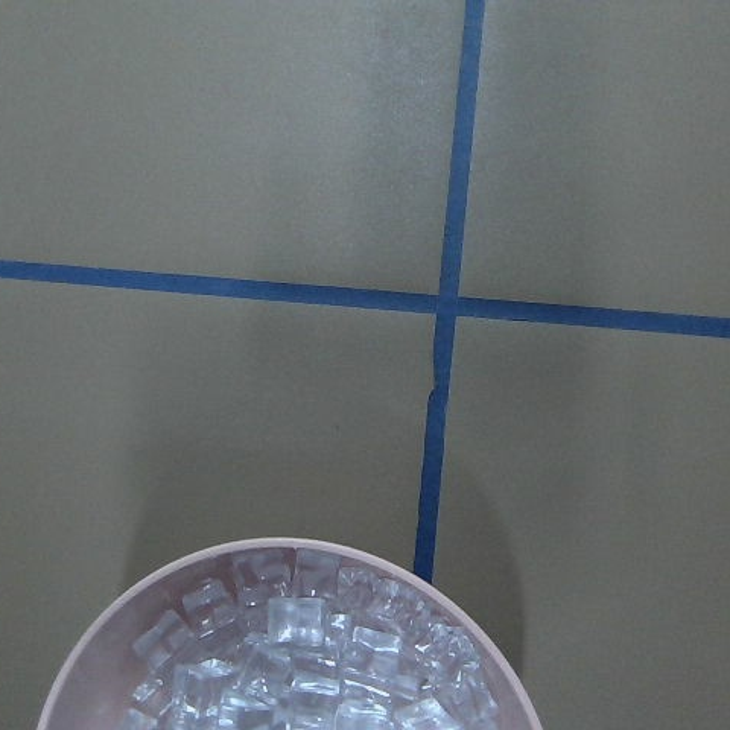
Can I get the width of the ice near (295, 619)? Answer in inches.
roughly 0.9 in
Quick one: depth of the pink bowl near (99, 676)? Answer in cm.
Estimated at 29.8 cm.
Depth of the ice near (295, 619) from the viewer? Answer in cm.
29.4 cm, roughly.
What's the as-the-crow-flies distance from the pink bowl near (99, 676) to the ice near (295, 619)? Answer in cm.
About 8.7 cm apart.
